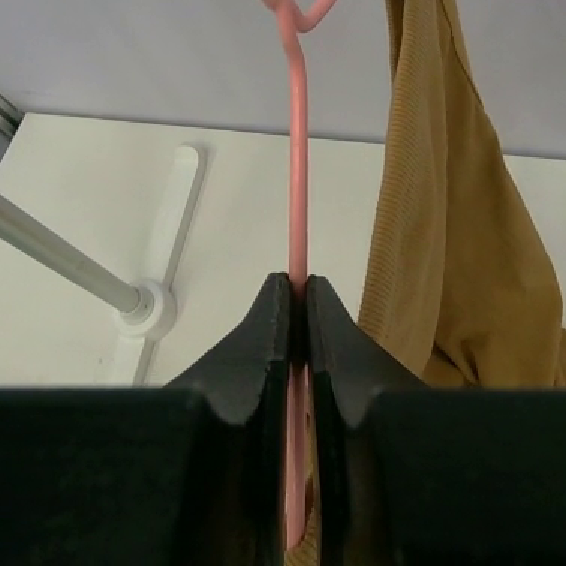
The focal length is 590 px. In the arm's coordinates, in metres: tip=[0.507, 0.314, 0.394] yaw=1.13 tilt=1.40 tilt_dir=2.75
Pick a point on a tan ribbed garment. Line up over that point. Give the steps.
Tan ribbed garment: at (497, 288)
Where the gripper would land: (422, 467)
Error right in the picture ≈ 0.065 m
Error up in the picture ≈ 0.074 m
Picture right, in the arm's axes = (cos(yaw), sin(yaw)) = (cos(1.13), sin(1.13)) = (0.427, 0.904)
Picture up, in the arm's axes = (-sin(yaw), cos(yaw)) = (-0.904, 0.427)
Move = error right × picture right + error up × picture up = 0.065 × (0.427, 0.904) + 0.074 × (-0.904, 0.427) = (-0.039, 0.090) m
Target = tip + move = (0.507, 0.314) + (-0.039, 0.090) = (0.468, 0.404) m
Length of the move = √((-0.039)² + 0.090²) = 0.098 m
Lined up before moving (within 0.02 m)? 0.098 ≥ 0.02, so no
